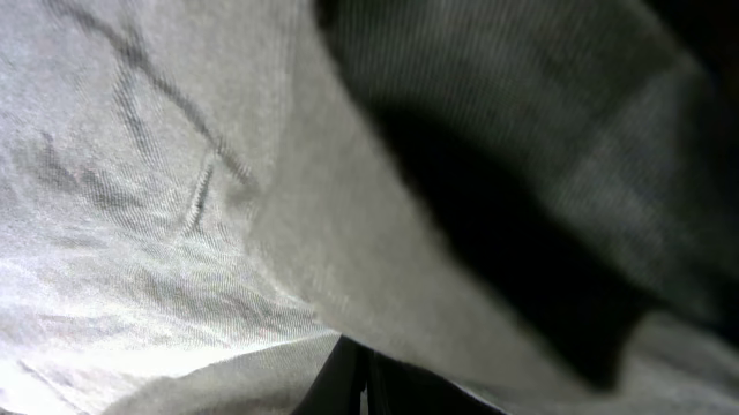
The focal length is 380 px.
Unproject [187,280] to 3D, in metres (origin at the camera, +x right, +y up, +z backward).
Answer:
(-0.053, -0.022, -0.111)

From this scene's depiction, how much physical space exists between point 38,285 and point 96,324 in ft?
0.09

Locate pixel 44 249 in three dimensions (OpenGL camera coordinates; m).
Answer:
(-0.105, -0.014, -0.121)

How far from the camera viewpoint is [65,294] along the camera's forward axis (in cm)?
14.2

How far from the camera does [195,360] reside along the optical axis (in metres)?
0.15

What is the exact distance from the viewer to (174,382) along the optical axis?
0.17 m

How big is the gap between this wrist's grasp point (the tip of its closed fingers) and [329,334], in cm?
2.2

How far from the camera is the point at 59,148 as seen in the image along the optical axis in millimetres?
89

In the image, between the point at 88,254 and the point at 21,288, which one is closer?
the point at 88,254

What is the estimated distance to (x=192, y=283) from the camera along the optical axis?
0.367 feet

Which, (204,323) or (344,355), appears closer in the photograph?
(344,355)

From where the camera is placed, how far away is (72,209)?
0.10 metres

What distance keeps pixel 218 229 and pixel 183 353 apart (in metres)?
0.08

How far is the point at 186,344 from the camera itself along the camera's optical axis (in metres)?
0.14

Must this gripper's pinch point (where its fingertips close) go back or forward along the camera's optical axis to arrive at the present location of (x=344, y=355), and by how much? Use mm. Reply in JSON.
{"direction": "back", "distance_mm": 22}

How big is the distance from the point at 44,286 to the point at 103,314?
24 millimetres

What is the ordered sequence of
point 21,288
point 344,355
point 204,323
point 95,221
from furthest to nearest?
point 21,288 → point 204,323 → point 95,221 → point 344,355

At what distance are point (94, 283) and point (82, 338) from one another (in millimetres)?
68

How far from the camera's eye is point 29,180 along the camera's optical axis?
0.10 metres

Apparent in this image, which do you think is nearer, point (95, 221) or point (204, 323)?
point (95, 221)

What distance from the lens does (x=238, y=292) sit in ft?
0.36

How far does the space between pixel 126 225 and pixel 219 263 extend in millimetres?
27

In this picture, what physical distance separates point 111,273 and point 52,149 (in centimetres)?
4.7

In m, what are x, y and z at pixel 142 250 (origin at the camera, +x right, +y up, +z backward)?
(-0.064, -0.013, -0.107)

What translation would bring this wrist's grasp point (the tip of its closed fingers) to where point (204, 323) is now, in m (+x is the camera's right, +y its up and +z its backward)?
(-0.054, -0.004, -0.030)

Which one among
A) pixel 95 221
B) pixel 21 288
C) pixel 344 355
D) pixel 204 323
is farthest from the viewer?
pixel 21 288
